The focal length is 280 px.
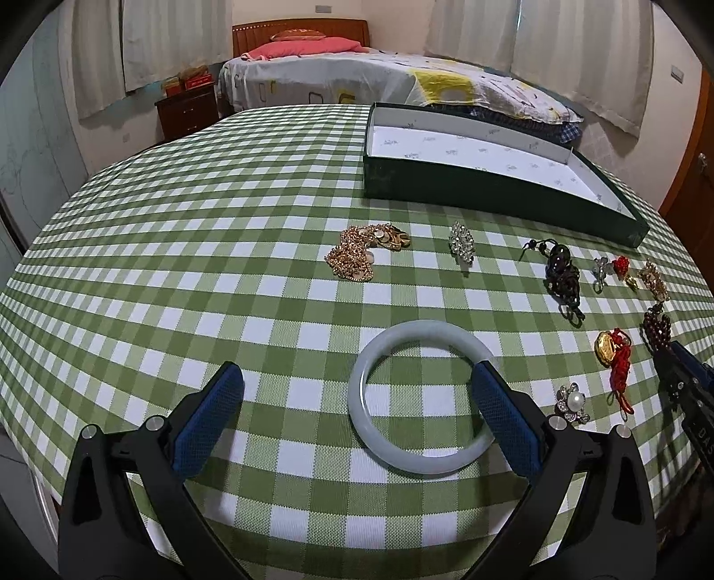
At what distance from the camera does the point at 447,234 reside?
0.180 meters

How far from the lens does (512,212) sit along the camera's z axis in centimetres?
19.7

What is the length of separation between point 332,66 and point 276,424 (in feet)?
2.870

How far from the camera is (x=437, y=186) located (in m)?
0.189

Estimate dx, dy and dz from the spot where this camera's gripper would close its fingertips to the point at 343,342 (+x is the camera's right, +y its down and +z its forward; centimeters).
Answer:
(-0.6, -0.9, -0.5)

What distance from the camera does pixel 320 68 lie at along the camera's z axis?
25.91 inches

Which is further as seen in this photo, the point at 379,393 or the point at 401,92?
the point at 401,92

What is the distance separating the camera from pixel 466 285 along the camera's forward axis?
0.151 m

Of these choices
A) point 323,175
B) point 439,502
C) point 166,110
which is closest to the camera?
point 439,502

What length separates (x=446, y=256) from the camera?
0.542ft

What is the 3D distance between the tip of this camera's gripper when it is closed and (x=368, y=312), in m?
0.024

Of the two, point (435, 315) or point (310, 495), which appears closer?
point (310, 495)

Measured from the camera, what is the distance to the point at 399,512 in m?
0.077

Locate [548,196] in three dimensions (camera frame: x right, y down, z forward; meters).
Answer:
(0.156, -0.075, 0.176)

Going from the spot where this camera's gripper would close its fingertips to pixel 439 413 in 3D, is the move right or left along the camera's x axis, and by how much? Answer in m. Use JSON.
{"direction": "right", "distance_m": 0.035}

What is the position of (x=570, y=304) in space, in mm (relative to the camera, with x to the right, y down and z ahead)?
(137, 11, 138)

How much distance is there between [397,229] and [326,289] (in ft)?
0.214

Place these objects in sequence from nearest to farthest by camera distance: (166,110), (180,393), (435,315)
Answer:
(180,393) → (435,315) → (166,110)

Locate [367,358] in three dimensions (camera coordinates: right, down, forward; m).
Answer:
(0.004, 0.030, 0.115)

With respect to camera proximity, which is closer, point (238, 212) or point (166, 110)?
point (238, 212)

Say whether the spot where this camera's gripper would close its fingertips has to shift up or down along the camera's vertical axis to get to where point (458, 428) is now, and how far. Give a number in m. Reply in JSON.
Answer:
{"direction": "down", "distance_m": 0.025}

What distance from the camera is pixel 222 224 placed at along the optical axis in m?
0.184

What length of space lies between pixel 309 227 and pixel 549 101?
158.5cm

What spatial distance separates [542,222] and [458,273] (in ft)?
0.404

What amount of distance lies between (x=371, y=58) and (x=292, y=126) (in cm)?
61.8

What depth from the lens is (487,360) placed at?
0.113m

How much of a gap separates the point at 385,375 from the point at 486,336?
2.25 inches
